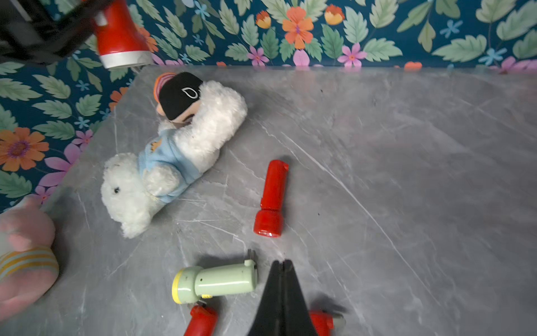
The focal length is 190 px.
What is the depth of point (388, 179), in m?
0.314
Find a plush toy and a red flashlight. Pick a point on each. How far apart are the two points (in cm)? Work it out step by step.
Plush toy: at (146, 180), depth ≈ 27.0 cm
Red flashlight: at (269, 218), depth ≈ 29.3 cm
Offset in the image plane ≈ 18.6 cm
Depth offset = 29.3 − 27.0 = 2.3 cm
Distance = √(offset in the image plane² + depth offset²) = √(18.6² + 2.3²) = 18.7 cm
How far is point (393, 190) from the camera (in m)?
0.305
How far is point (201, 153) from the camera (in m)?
0.333
